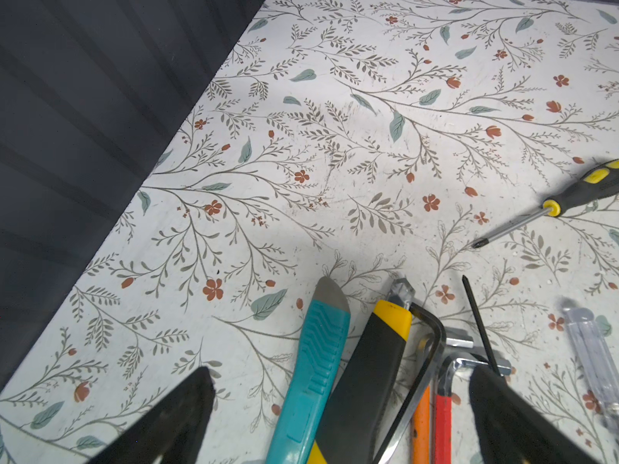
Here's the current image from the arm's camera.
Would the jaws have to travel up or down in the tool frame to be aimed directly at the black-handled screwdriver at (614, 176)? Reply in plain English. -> To aim directly at the black-handled screwdriver at (614, 176), the end effector must shift, in its own frame, up.
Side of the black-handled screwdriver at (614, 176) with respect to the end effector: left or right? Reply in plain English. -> Aligning the TCP with the black-handled screwdriver at (614, 176) requires a shift to the right.
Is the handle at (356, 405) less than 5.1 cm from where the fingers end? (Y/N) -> N
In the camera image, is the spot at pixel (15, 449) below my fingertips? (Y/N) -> Y.
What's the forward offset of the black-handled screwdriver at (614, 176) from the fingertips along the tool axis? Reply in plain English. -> To be level with the black-handled screwdriver at (614, 176), the gripper must still advance 15.1 cm.
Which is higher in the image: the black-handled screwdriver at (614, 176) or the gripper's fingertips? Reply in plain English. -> The black-handled screwdriver at (614, 176) is higher in the image.
